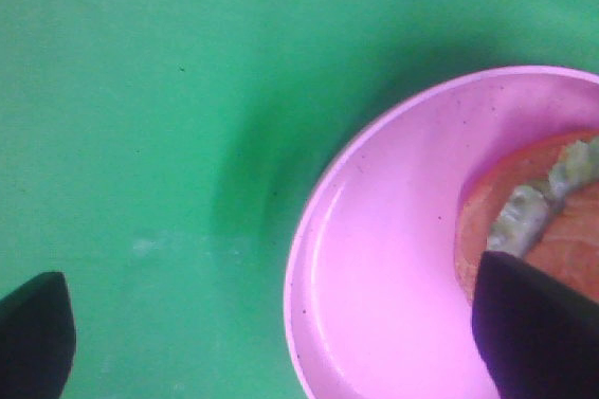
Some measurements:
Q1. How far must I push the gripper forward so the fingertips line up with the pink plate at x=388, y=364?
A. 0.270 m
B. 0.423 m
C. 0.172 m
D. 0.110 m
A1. D

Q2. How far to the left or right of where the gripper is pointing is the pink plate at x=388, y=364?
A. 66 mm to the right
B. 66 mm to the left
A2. A

